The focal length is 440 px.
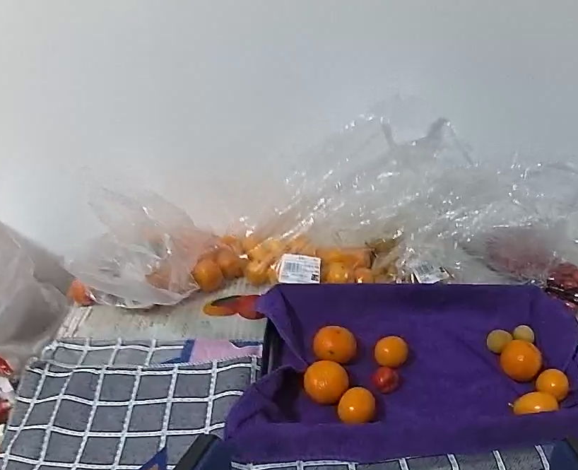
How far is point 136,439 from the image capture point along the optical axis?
34.8 cm

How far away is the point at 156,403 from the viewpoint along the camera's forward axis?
1.261 feet

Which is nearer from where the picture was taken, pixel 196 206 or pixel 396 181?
pixel 396 181

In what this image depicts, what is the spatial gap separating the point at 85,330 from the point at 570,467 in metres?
0.531

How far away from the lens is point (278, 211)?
1.777 ft

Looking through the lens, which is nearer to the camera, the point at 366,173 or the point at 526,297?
the point at 526,297

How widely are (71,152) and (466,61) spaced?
565mm

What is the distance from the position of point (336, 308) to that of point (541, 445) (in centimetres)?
26.3

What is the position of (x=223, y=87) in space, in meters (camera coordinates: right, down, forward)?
(-0.093, -0.196, 0.552)

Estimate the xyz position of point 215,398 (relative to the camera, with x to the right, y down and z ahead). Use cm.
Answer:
(-7.3, 14.7, 38.3)

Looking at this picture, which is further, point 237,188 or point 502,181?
point 237,188

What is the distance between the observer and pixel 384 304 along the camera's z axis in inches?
18.95

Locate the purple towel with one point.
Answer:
[439, 325]

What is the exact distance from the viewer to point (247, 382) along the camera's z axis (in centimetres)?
39.5

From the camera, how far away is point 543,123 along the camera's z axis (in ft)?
1.791

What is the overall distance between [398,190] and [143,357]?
36.2cm

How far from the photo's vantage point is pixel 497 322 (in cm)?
45.7

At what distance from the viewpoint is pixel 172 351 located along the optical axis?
448 millimetres
